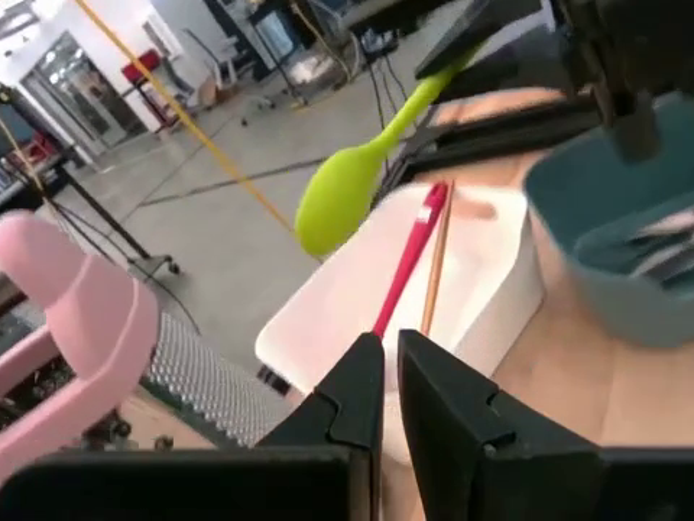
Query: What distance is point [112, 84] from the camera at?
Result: roughly 15.7 ft
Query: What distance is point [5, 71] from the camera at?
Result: roughly 12.6 ft
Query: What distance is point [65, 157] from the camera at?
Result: roughly 9.4 ft
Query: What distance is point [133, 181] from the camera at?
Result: roughly 17.0 ft
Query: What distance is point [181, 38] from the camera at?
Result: roughly 16.2 ft
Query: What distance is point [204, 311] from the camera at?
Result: roughly 8.1 ft
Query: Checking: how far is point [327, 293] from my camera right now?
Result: roughly 1.3 ft
